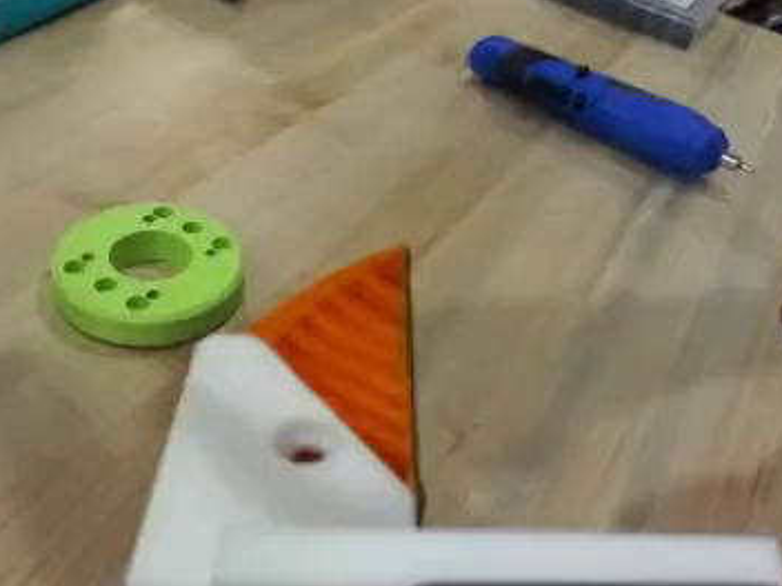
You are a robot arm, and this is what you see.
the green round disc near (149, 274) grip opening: 8.5 cm
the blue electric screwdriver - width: 4.5 cm
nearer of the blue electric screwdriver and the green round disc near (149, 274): the green round disc
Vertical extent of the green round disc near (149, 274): 2.1 cm
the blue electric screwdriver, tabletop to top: 4.2 cm
